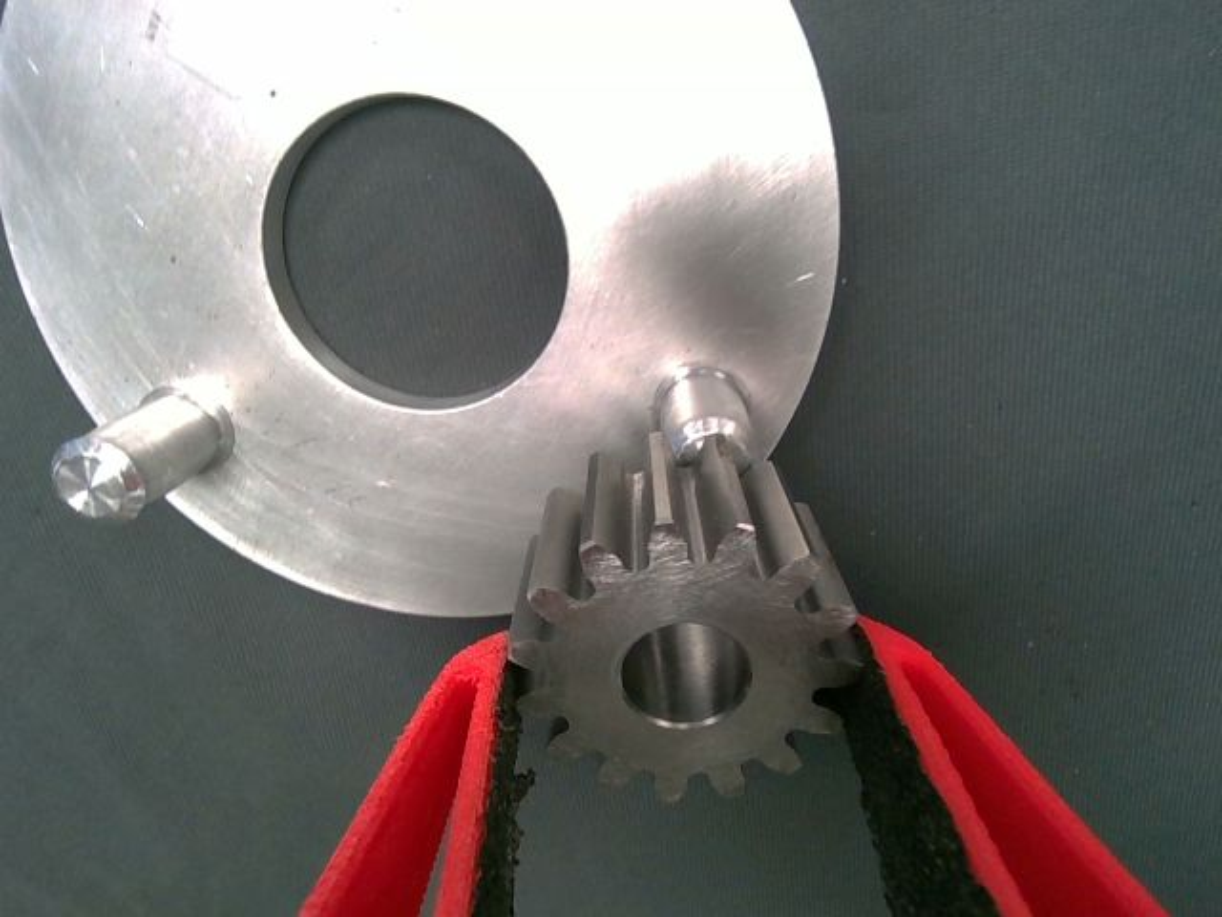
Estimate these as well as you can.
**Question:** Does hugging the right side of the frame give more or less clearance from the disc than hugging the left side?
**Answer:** More

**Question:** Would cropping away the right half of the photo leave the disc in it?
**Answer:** Yes

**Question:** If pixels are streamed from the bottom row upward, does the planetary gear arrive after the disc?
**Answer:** No

